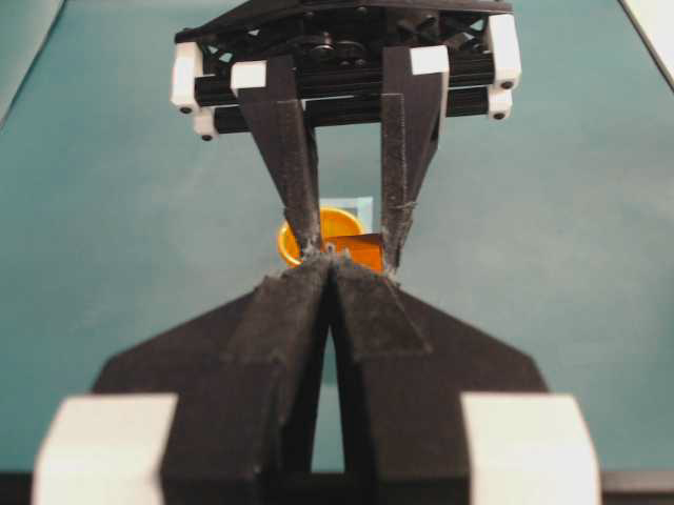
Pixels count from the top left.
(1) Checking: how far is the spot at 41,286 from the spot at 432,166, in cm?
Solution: ~28.5 cm
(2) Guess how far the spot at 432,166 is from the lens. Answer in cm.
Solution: ~50.2 cm
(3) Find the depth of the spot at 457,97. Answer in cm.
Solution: ~25.8 cm
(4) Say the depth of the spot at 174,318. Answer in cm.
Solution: ~39.5 cm
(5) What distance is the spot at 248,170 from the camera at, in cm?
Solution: ~50.8 cm
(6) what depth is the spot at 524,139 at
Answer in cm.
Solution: ~52.3 cm
